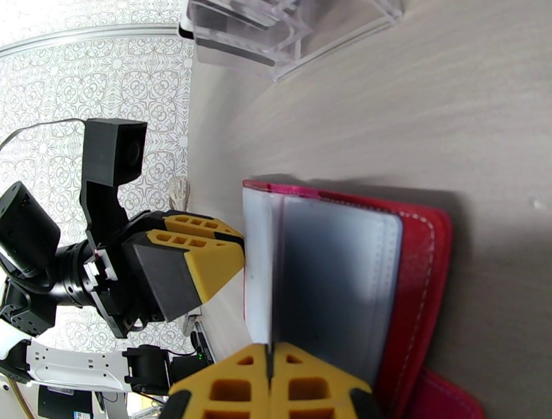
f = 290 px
<question>Can you measure the spot at pixel 219,304 to the pocket leaves at 331,290 in cm? No need to be exact. Digits only.</question>
<answer>26</answer>
<question>Report the depth value at the pocket leaves at 331,290. Give it in cm. No need to be exact. Digits only.</question>
<answer>9</answer>
<question>How far is the spot at pixel 356,364 to the spot at pixel 303,244 in cm? No need to be exact. Digits only.</question>
<answer>5</answer>
